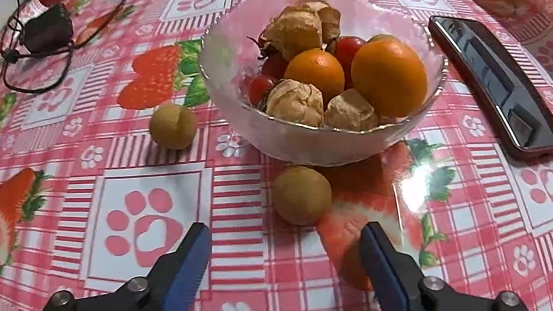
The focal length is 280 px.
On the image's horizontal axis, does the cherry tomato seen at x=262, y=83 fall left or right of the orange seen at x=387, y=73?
Left.
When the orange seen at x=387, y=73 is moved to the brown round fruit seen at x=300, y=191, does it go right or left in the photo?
Left.
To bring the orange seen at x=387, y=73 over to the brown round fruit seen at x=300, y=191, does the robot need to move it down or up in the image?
Down.
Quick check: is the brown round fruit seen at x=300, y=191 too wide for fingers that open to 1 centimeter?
Yes.
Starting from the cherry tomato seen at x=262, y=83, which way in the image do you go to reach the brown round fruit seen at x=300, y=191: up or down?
Down.
